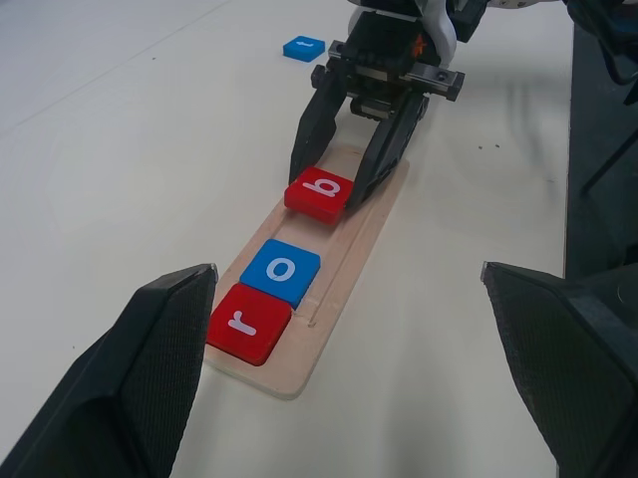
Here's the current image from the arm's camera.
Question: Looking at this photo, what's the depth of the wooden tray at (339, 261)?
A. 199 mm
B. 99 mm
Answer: A

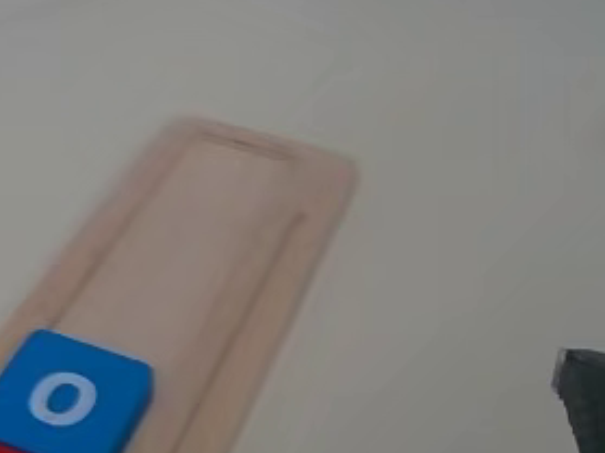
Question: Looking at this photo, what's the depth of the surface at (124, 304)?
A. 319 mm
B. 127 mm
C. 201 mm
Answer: C

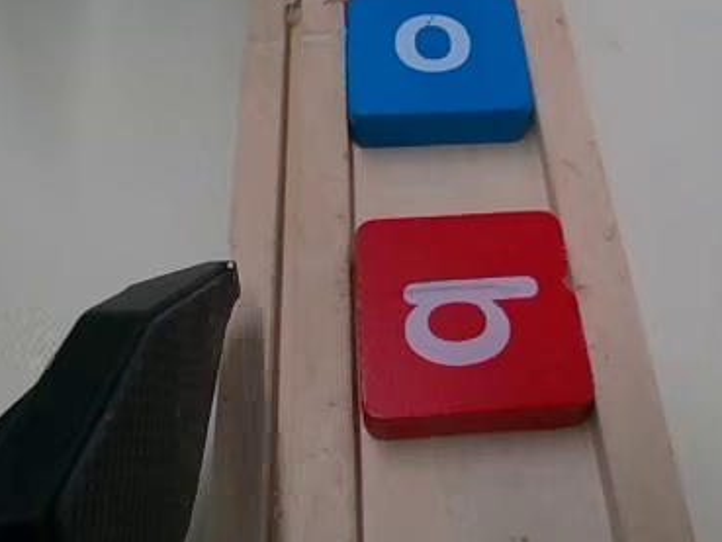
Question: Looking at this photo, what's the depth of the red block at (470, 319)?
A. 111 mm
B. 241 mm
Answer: A

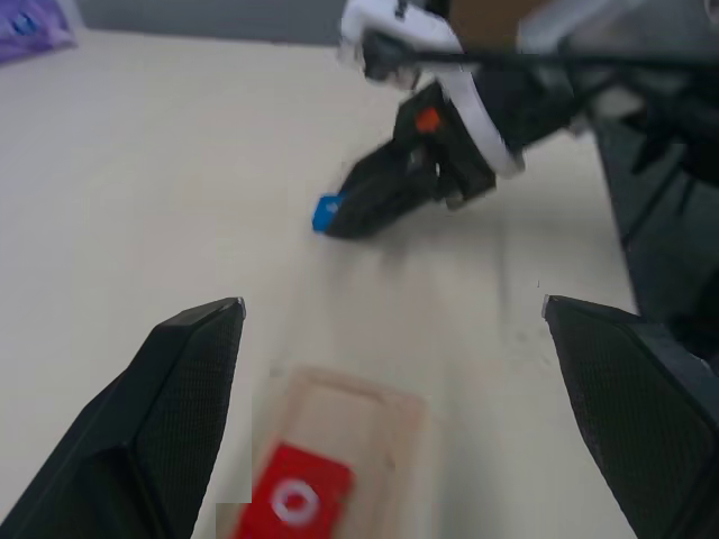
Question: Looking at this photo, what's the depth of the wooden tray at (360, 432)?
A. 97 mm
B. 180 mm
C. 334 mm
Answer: B

